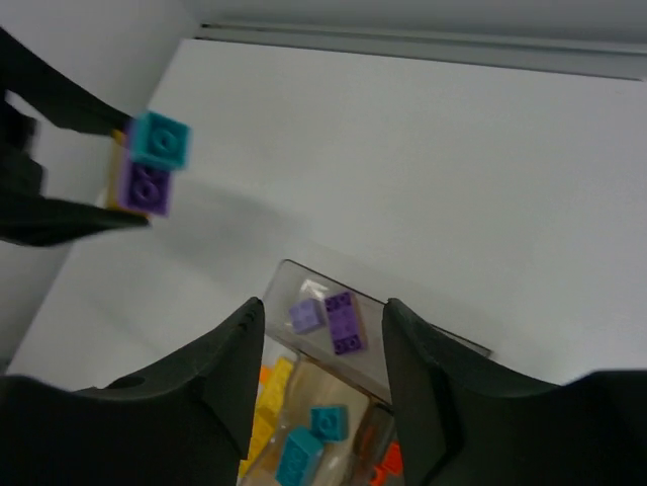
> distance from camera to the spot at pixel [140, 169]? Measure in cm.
26.7 cm
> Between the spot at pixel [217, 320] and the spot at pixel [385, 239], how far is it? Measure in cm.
24.2 cm
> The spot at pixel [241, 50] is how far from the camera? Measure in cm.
65.9 cm
